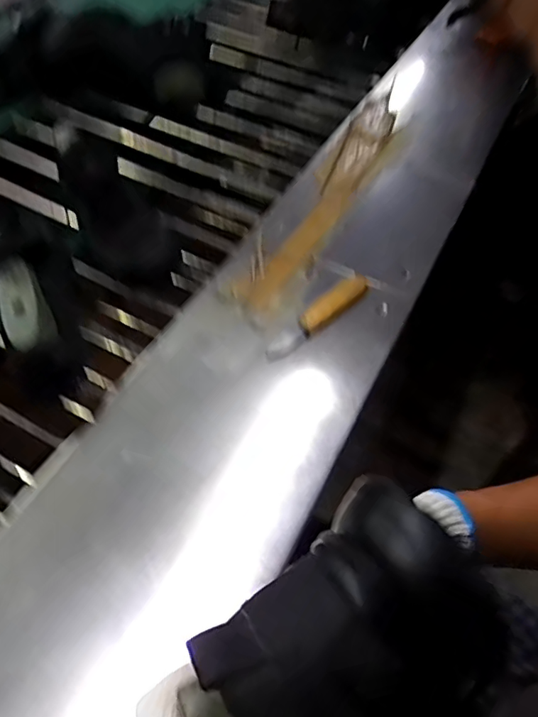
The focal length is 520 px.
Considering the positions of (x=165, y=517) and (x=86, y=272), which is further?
(x=86, y=272)

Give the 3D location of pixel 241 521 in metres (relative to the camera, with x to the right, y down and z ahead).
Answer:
(-0.025, 0.147, 0.469)

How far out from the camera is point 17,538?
1.499 ft

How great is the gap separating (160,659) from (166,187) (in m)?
0.648

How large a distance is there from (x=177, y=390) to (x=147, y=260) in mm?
225

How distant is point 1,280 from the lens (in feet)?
1.727

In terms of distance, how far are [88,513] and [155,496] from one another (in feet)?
0.198

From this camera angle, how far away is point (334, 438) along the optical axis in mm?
520

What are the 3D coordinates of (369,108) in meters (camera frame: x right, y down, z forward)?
(0.169, -0.419, 0.875)

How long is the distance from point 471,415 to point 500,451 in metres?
0.116

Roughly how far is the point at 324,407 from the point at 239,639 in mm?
328

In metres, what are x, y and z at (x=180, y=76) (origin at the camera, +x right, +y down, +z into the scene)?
(-0.151, -0.482, 0.889)

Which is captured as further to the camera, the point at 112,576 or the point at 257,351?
the point at 257,351

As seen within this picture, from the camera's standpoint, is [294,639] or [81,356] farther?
[81,356]

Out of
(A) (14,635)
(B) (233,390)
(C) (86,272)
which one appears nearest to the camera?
(A) (14,635)

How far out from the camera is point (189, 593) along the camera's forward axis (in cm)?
43.9

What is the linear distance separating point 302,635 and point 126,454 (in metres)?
0.315

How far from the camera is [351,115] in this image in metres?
0.892

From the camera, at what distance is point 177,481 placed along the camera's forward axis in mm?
493

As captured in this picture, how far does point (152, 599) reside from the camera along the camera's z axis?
43.9 centimetres

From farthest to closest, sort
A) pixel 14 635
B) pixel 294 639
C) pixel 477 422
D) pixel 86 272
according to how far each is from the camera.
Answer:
pixel 477 422
pixel 86 272
pixel 14 635
pixel 294 639

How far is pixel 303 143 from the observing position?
2.954 feet

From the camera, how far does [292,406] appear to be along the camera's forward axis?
54.4 centimetres
